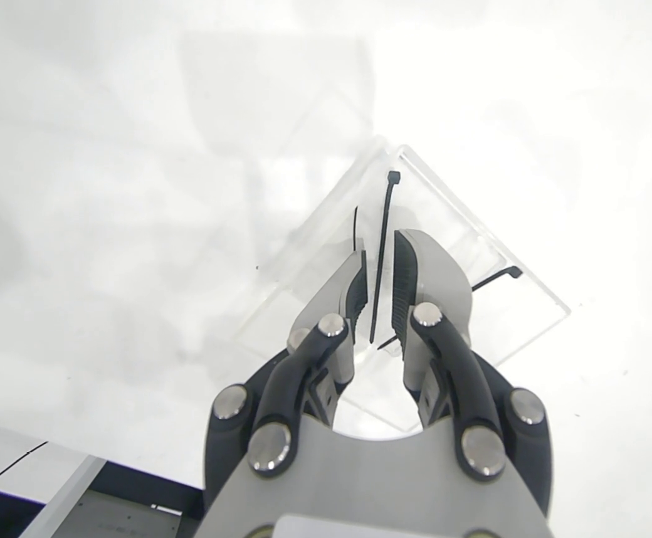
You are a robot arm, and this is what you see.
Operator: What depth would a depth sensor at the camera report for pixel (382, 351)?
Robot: 16 centimeters
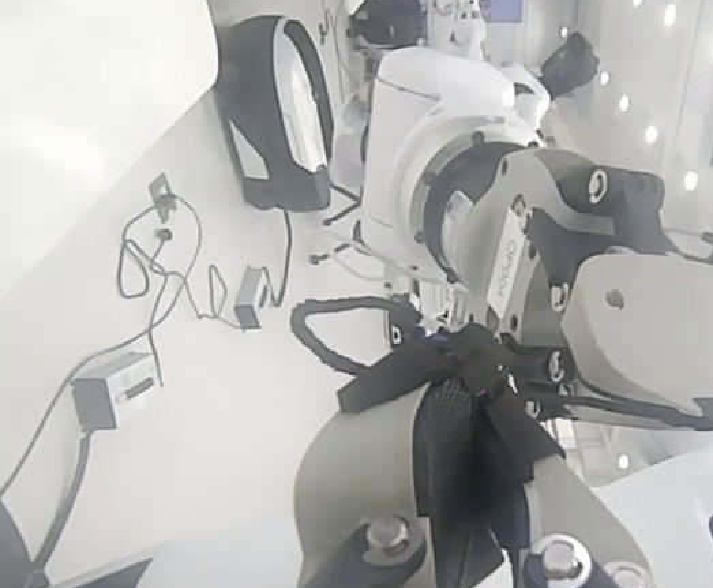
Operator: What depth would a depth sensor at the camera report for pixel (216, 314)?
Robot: 246 centimeters
